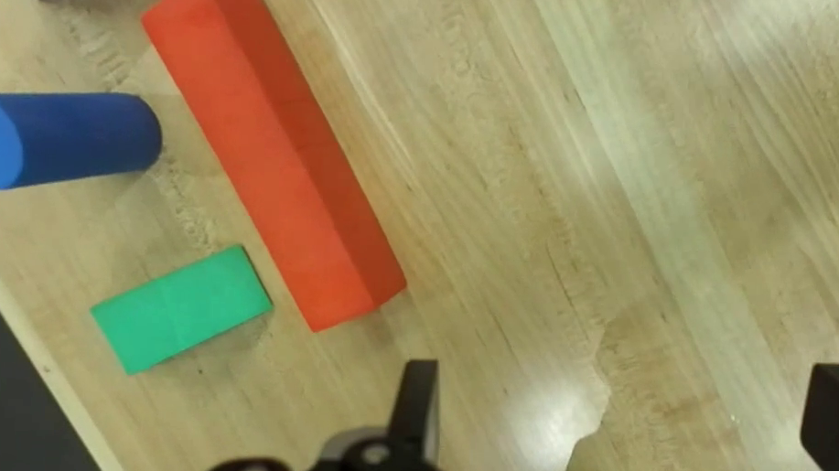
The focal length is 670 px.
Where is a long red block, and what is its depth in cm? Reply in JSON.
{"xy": [211, 28], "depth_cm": 26.5}
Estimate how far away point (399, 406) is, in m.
0.13
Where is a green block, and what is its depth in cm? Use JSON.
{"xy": [175, 312], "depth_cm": 32.7}
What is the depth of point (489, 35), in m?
0.28
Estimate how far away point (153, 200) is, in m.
0.35
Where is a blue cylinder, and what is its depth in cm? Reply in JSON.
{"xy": [28, 138], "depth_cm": 26.6}
